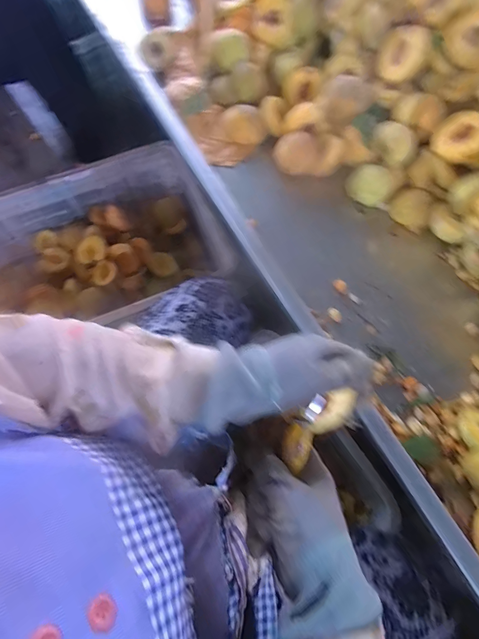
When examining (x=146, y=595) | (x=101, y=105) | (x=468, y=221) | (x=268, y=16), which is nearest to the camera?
(x=146, y=595)

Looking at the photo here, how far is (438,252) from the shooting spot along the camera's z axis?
527 millimetres

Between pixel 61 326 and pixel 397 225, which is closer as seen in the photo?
pixel 61 326

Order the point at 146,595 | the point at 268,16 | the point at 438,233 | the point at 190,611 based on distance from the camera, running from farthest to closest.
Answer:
the point at 268,16 → the point at 438,233 → the point at 190,611 → the point at 146,595

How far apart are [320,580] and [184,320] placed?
1.089 feet

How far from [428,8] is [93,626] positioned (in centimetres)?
72.9

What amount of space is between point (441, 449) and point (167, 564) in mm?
334

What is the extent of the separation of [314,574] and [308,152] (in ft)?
1.76

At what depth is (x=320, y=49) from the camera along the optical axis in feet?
1.99

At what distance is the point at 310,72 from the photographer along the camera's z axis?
59.1 centimetres

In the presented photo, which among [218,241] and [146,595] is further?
[218,241]

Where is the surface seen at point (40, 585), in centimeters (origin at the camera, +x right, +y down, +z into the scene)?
(-9.8, 13.0, 17.1)

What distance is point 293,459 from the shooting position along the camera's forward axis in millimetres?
283

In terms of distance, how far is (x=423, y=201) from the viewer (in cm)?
52.5

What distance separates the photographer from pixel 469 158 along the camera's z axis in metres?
0.48

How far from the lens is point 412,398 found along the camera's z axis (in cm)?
43.2

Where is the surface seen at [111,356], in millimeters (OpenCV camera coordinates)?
(-100, 29, 271)

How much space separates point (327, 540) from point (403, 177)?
505 millimetres

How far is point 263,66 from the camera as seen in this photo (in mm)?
620

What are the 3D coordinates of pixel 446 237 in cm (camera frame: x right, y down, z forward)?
(30.5, -12.1, 51.4)

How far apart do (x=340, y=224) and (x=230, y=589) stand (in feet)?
1.60

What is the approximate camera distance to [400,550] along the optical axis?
0.42m
